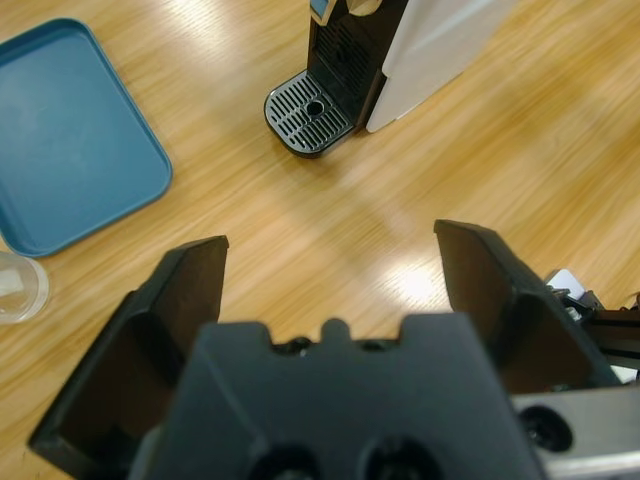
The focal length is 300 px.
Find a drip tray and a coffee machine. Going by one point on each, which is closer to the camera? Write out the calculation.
Drip tray: at (303, 115), depth ~ 32.3 cm
Coffee machine: at (381, 54), depth ~ 23.0 cm
Compare the depths: 23.0 < 32.3
Answer: coffee machine
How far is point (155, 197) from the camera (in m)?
0.300
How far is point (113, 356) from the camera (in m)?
0.065
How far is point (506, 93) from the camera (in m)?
0.392
